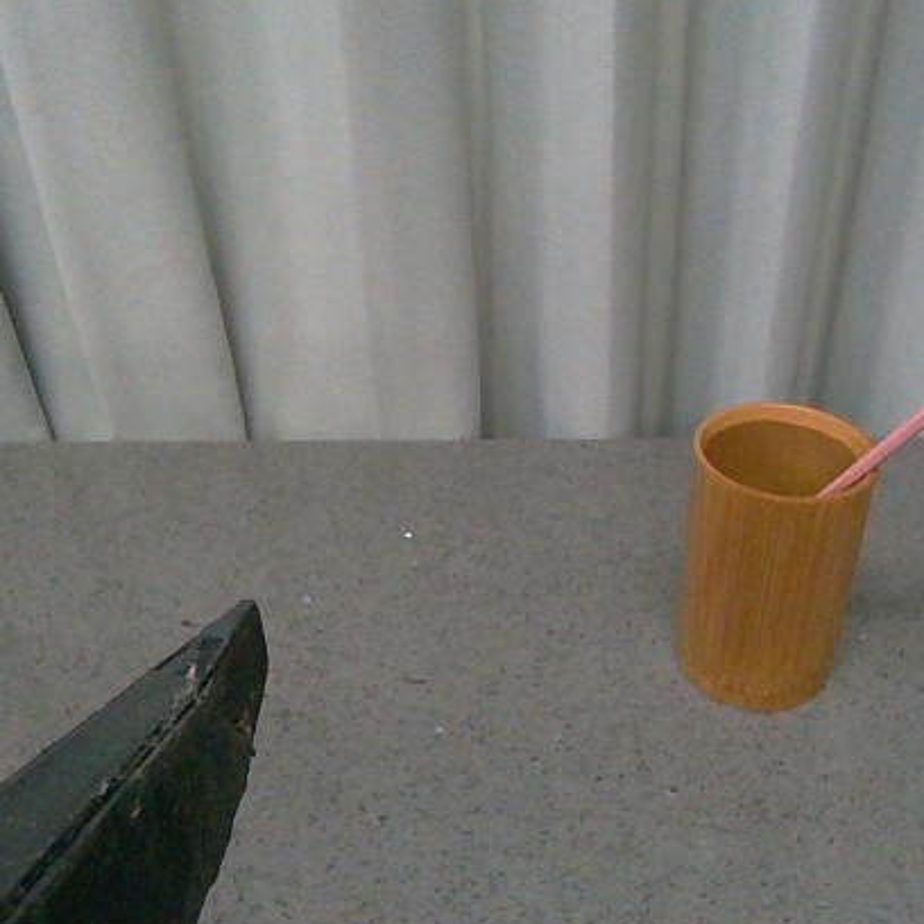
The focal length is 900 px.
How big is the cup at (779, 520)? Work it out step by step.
Real size ≈ 14.8 cm
Opposite edges: (764, 711), (789, 406)
Apparent size = √((789 − 764)² + (711 − 406)²) = 306 px
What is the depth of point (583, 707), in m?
0.44
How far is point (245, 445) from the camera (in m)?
0.64
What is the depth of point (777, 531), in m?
0.38
